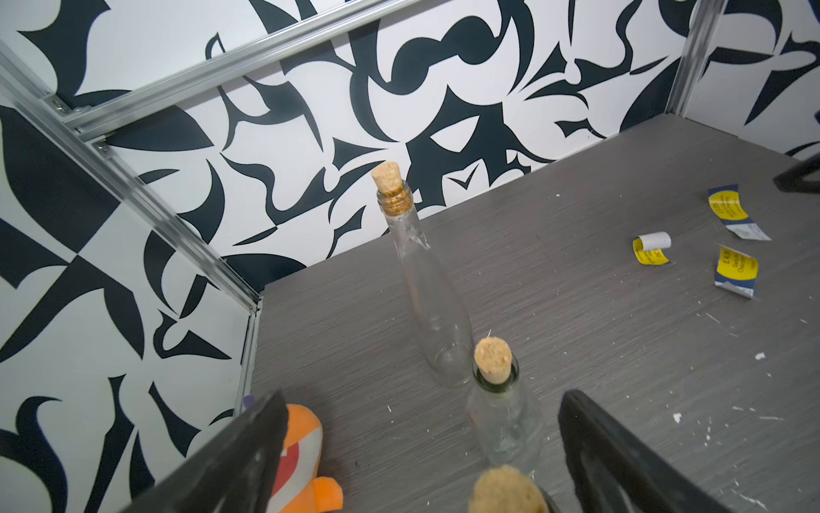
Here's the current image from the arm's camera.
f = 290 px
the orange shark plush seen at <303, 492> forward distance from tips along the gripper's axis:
0.12 m
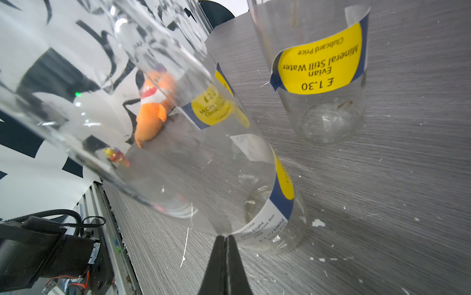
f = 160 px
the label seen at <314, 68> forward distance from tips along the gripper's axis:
0.06 m
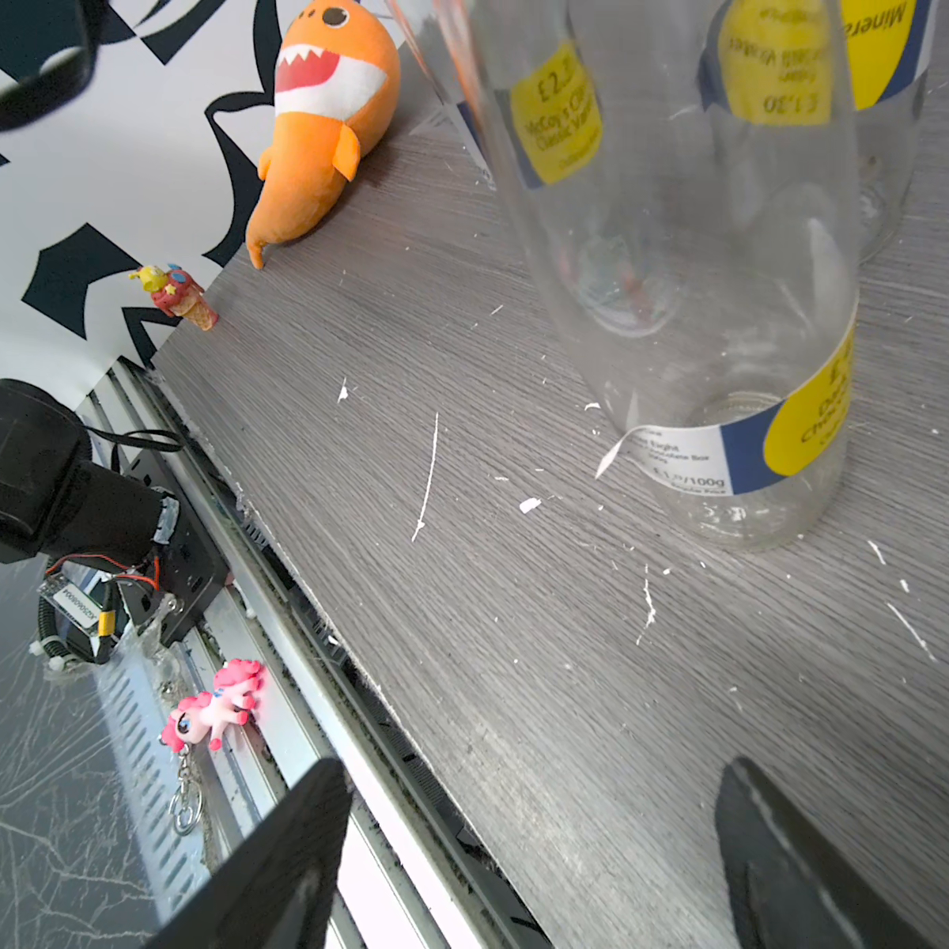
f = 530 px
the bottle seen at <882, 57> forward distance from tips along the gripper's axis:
0.13 m
